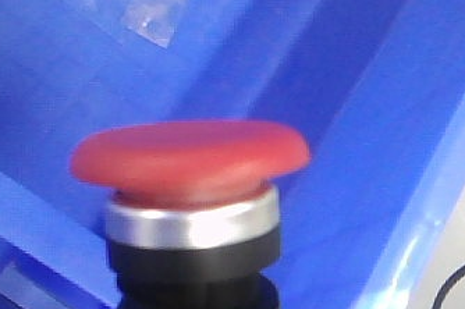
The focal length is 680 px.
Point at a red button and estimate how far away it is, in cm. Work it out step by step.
Position in the image: (170, 164)
Opposite edges: (71, 170), (307, 157)
Apparent size = sqrt((307 - 71)^2 + (170 - 157)^2) = 236 px
Actual size: about 4.0 cm
Depth = focal length * actual size / apparent size = 680 * 4.0 / 236 = 11.5 cm
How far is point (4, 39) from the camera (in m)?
0.389
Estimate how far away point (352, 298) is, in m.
0.223
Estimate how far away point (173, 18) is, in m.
0.421
